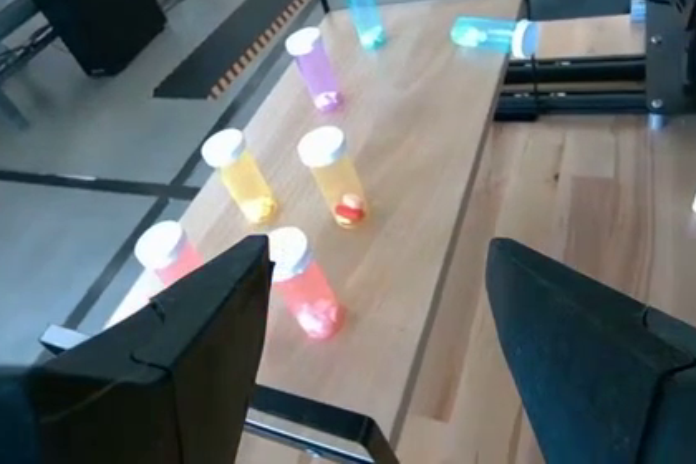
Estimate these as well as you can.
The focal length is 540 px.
Aiming the tool tip at the pale blue-green bottle at pixel [489, 33] without moving forward requires 11cm to the right and 1cm up.
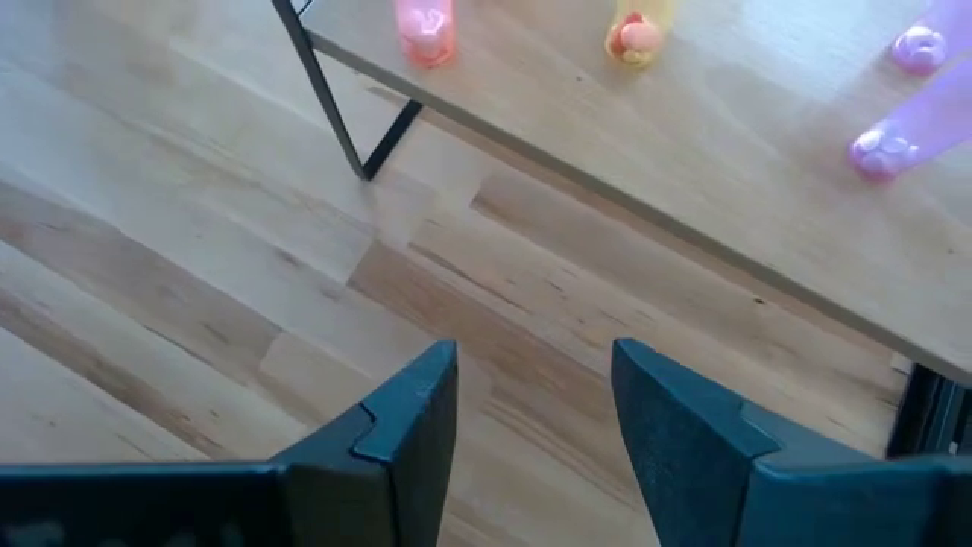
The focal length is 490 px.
Aiming the tool tip at the yellow bottle at pixel [646, 40] without moving forward requires 5cm to the right and 8cm up.
